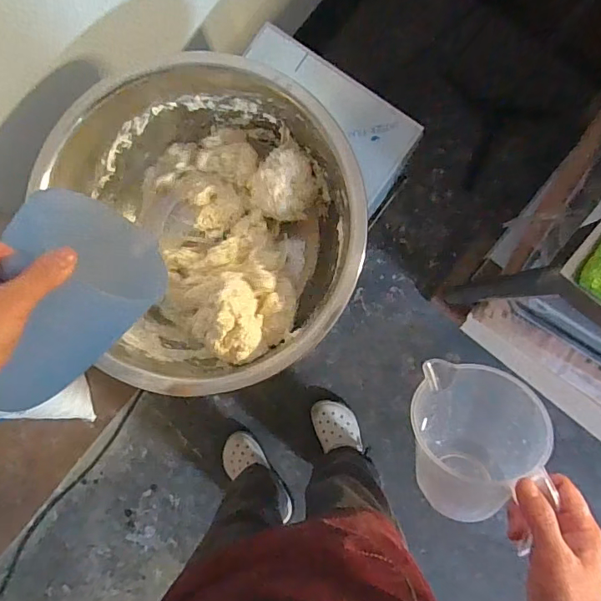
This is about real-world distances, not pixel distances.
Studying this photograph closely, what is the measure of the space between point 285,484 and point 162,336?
2.600ft

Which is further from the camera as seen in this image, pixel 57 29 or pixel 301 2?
pixel 301 2

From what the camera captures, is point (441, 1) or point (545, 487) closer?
point (545, 487)

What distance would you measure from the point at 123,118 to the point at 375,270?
33.36 inches

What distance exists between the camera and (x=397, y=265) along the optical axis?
4.267 feet

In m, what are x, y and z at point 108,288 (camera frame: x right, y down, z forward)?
(-0.167, -0.011, 0.406)

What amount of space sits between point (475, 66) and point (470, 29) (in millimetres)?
87

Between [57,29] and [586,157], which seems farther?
[586,157]

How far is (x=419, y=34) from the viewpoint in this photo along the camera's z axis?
4.006 ft

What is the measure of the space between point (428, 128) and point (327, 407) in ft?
2.745

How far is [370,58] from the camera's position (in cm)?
128.6

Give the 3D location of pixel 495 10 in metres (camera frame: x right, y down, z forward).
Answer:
(0.474, -0.705, 1.133)

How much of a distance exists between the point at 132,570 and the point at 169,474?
292 mm

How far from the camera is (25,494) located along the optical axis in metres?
1.327

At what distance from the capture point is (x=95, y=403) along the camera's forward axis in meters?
1.308

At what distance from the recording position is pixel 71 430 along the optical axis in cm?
131.9

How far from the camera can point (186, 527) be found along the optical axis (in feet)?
4.256

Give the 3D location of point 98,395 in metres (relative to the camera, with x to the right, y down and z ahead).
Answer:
(-0.563, 0.265, 1.304)

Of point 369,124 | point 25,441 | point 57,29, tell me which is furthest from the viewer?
point 25,441

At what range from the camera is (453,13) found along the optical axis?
116.8 cm

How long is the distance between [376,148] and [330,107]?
0.091 m

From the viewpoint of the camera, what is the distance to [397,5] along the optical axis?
1201mm

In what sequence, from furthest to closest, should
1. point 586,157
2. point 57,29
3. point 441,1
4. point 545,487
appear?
point 441,1
point 586,157
point 57,29
point 545,487
